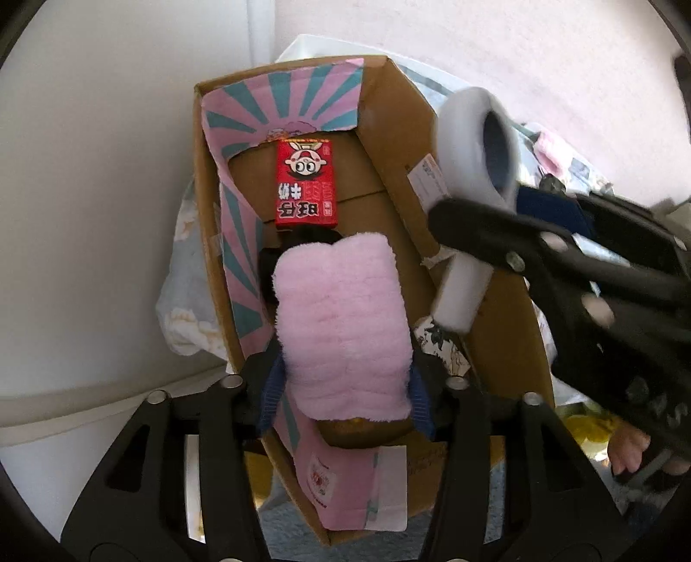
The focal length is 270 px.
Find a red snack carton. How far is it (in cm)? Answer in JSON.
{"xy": [305, 184], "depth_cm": 23.7}
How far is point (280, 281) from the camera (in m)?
0.10
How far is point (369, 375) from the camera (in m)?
0.10
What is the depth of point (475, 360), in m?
0.22
